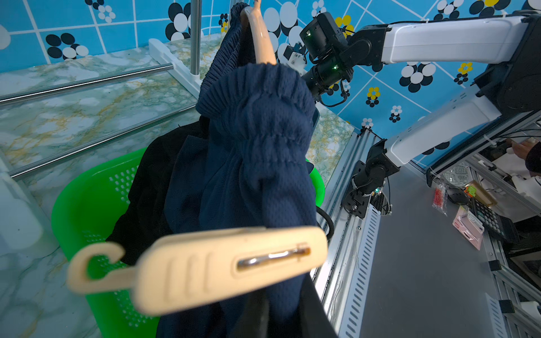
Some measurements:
| the tan clothespin at x=219, y=262 distance from viewpoint | 5.6 centimetres |
| point x=465, y=276 depth (from camera) | 53.1 centimetres |
| d(point x=504, y=247, the tan clothespin at x=219, y=262) | 104.8 centimetres |
| point x=287, y=138 distance to camera | 7.9 centimetres |
| point x=322, y=300 z-depth | 37.5 centimetres |
| estimated depth of point x=321, y=21 | 36.8 centimetres |
